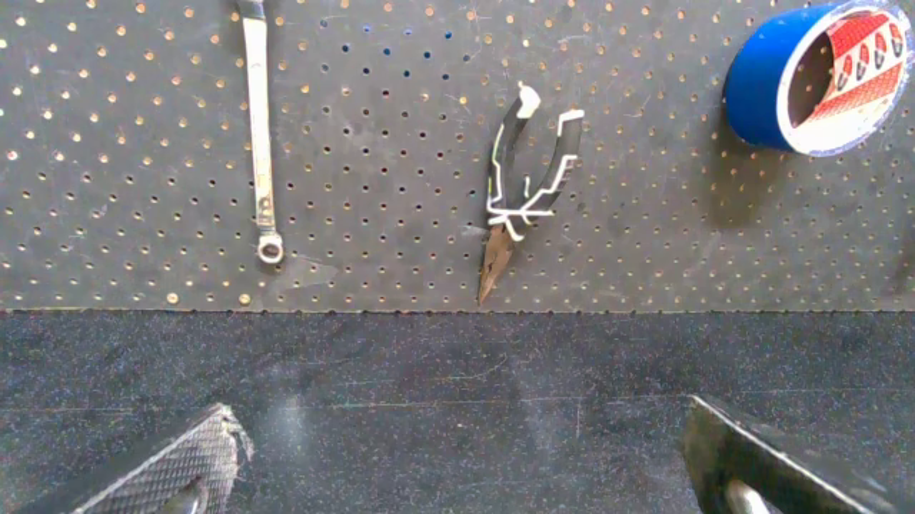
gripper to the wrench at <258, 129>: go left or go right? Left, judging by the image.
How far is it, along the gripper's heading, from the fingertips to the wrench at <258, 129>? I'd say 229 millimetres.
